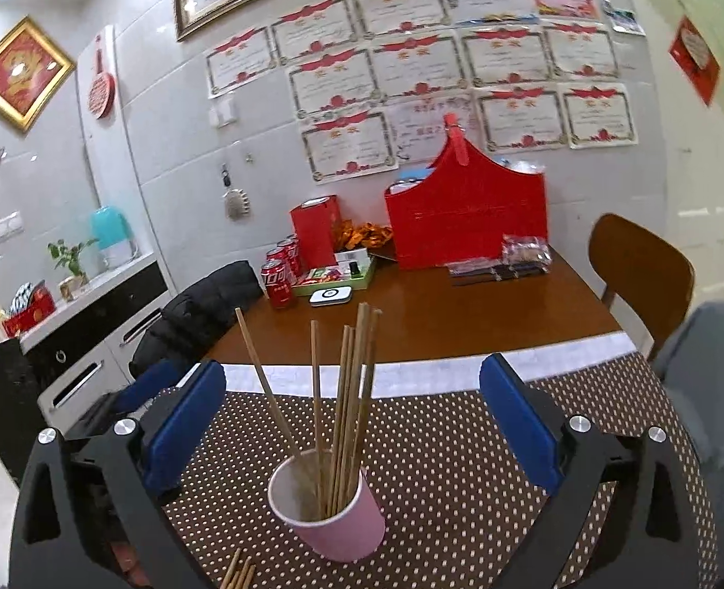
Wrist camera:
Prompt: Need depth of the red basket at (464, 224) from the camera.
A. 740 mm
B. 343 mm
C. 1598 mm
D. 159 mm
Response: A.

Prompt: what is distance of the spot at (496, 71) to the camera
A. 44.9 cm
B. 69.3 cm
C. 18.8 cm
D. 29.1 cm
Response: B.

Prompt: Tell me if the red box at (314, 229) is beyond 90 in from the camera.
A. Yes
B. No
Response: B.

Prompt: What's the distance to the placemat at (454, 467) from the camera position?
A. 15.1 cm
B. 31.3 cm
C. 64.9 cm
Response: B.

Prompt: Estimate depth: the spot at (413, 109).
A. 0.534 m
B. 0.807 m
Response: B.

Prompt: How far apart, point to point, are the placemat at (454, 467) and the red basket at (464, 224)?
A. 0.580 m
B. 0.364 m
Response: A.

